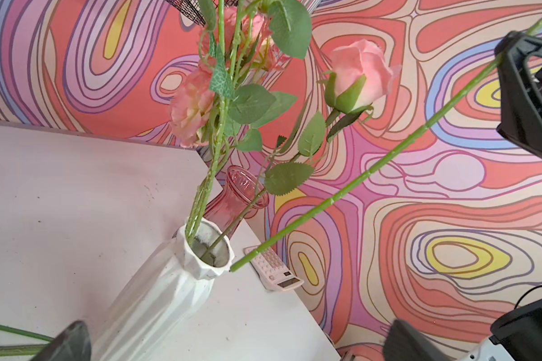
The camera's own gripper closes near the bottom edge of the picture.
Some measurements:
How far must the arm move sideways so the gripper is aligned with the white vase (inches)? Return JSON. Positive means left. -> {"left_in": 2.7}
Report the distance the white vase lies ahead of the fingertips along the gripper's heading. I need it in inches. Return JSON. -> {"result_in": 6.5}
